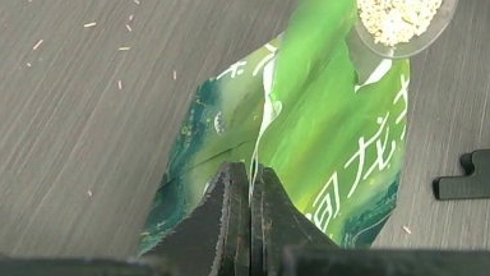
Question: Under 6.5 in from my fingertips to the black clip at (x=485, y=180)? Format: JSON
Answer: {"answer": false}

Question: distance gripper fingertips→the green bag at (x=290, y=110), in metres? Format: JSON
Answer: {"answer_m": 0.035}

